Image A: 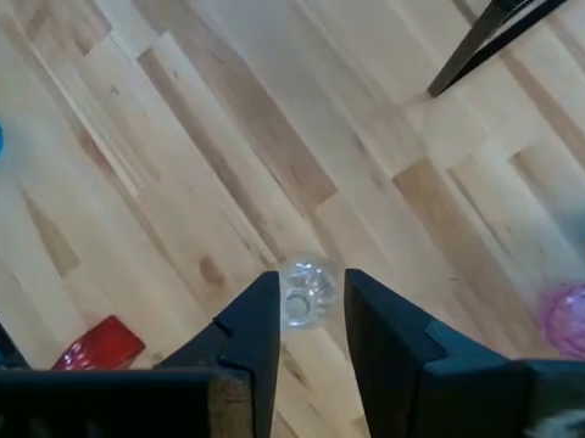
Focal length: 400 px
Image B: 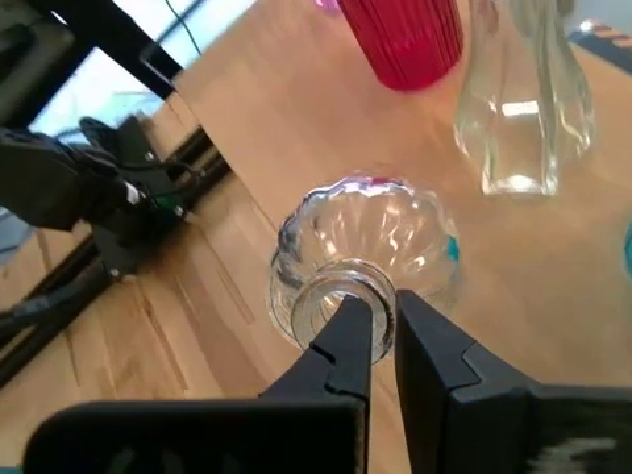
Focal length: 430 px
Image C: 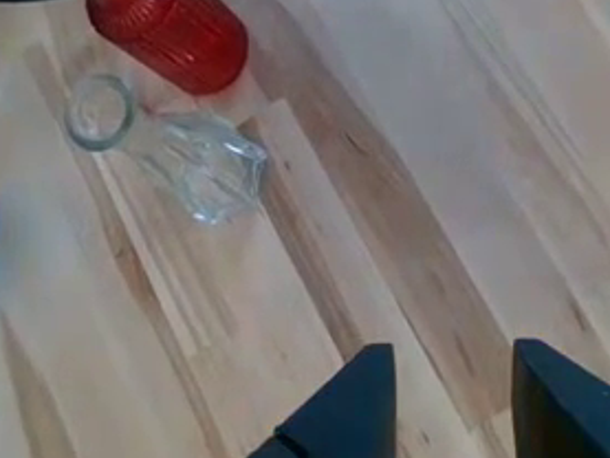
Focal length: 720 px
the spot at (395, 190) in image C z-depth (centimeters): 42.3
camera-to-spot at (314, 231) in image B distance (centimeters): 13.4
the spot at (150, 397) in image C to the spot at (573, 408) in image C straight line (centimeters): 40.5
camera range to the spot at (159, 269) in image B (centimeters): 51.6
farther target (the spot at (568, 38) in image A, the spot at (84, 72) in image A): spot at (84, 72) in image A
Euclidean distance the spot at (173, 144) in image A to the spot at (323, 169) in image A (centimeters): 15.4
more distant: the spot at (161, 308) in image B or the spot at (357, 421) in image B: spot at (161, 308) in image B
